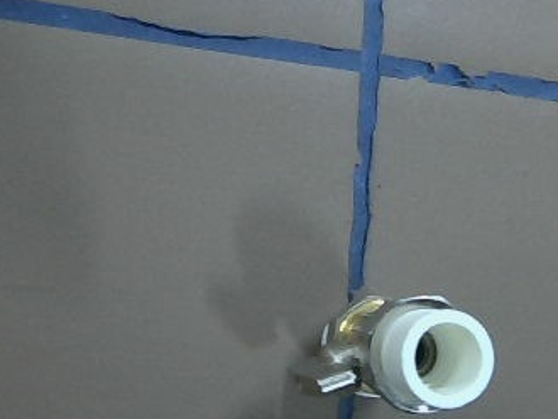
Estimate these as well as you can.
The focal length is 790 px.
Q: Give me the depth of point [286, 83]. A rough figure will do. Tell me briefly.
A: Maybe 14 inches.
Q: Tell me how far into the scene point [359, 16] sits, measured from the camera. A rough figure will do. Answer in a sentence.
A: That's 14 inches.
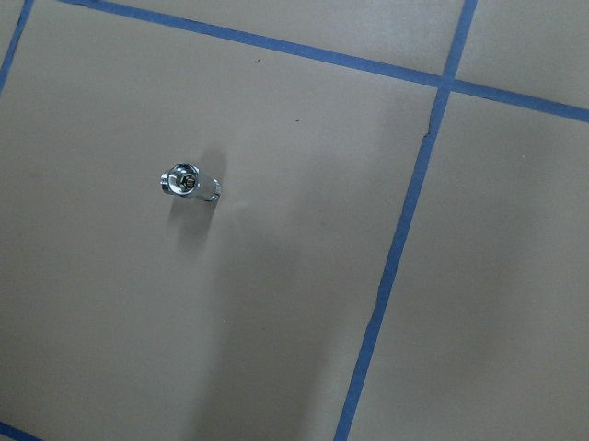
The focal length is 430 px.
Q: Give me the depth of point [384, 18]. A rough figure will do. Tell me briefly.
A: Maybe 14 inches.
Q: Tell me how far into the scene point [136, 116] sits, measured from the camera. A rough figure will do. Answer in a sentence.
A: That's 15 inches.
